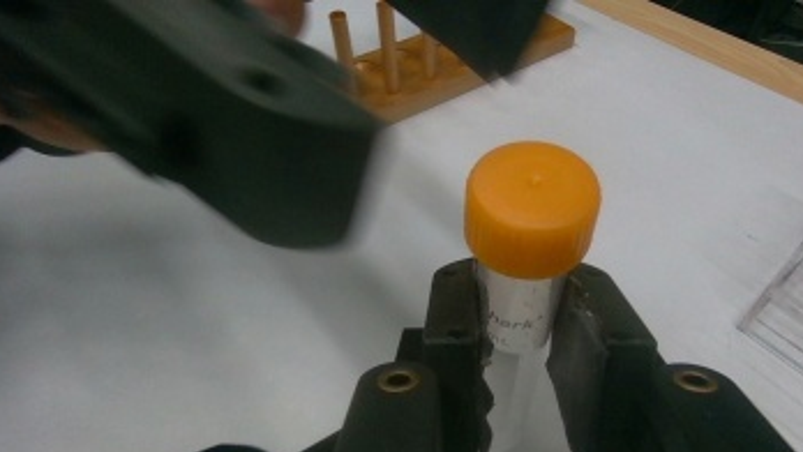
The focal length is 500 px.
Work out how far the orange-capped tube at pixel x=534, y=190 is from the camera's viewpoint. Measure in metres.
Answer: 0.062 m
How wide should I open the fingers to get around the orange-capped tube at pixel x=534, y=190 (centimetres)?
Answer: 1.6 cm
